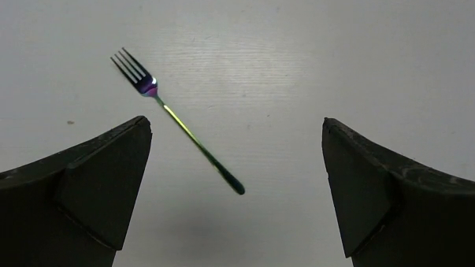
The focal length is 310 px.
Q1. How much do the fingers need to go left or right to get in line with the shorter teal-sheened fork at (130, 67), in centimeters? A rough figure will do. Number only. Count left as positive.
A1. 13

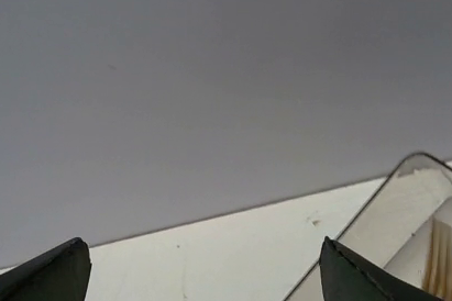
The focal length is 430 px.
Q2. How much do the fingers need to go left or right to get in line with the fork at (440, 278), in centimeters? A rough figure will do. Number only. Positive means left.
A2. -13

